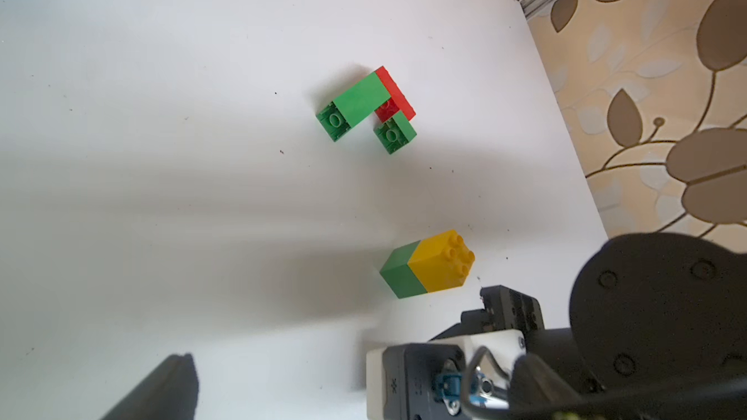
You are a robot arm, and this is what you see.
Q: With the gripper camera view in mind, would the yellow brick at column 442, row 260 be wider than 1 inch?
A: Yes
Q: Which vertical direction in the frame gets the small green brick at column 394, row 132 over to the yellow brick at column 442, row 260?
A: Down
